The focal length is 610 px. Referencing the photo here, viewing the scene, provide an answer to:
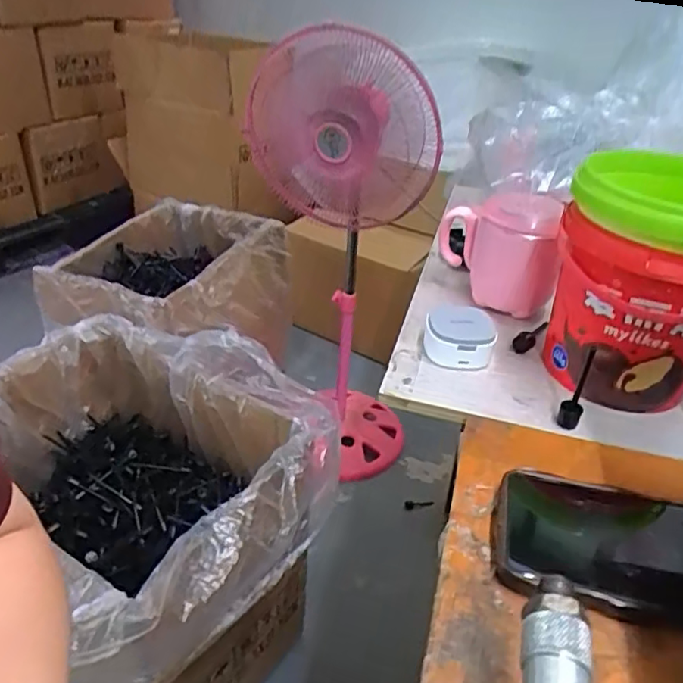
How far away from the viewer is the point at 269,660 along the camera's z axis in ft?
3.068

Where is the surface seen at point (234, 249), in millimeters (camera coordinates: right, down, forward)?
(-216, -185, 1221)

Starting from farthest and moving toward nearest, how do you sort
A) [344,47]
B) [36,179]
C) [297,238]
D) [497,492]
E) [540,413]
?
[36,179]
[297,238]
[344,47]
[540,413]
[497,492]

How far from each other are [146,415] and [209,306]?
237 millimetres

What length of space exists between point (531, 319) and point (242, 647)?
23.33 inches

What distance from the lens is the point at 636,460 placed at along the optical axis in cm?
39.0

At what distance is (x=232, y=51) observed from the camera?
155.3 cm

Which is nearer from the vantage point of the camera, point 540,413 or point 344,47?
point 540,413

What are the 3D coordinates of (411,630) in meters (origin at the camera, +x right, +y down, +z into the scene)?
(0.115, 0.476, 0.998)

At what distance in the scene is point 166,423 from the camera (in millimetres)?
994

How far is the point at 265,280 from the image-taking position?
1.300 metres

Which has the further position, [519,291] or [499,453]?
[519,291]

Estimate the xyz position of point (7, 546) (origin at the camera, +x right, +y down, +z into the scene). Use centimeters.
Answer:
(-14.9, 9.2, 27.1)

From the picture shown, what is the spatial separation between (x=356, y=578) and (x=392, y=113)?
80.9cm

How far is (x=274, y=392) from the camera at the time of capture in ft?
2.874

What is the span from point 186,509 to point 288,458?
222 millimetres

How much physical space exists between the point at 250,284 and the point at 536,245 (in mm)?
825

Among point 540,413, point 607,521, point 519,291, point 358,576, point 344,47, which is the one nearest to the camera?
point 540,413

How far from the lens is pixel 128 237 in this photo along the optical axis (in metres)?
1.341

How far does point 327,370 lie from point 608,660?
1359 mm

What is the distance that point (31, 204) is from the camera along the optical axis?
6.939 feet

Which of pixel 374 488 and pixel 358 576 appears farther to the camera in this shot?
pixel 374 488

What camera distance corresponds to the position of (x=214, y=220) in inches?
55.33
